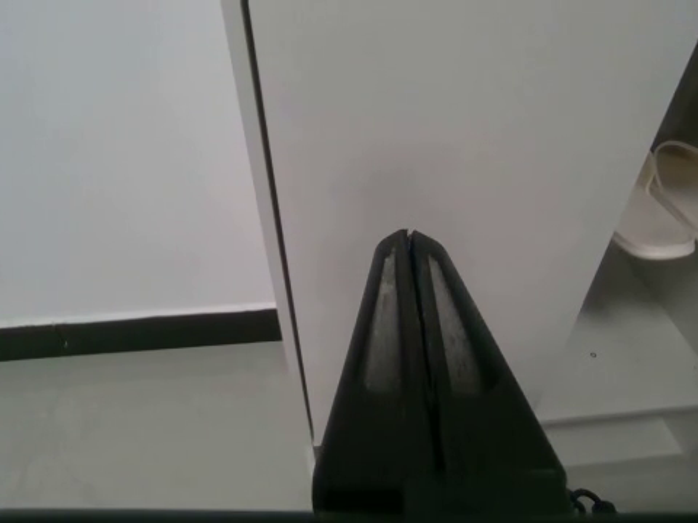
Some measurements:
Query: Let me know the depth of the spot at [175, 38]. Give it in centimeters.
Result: About 48.7 centimeters.
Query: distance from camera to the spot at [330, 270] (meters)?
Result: Roughly 0.329 meters.
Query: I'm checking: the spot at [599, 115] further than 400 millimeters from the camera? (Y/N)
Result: N.
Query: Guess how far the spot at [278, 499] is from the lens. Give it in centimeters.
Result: I'd estimate 59.9 centimeters.
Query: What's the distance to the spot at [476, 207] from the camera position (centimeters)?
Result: Its depth is about 30.8 centimeters.
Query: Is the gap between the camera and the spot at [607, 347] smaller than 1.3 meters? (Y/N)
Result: Y.
